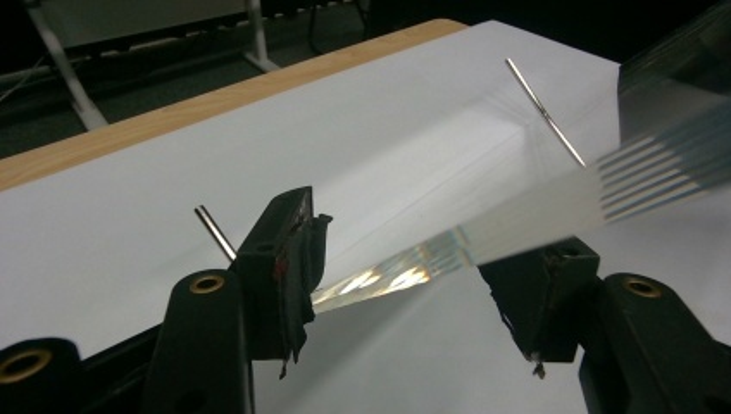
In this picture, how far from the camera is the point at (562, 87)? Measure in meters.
In this image, the depth of the point at (562, 87) is roughly 0.431 m.
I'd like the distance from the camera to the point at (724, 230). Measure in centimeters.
The z-distance from the camera to the point at (724, 230) is 27.4 cm.
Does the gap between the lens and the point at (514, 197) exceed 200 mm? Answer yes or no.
yes
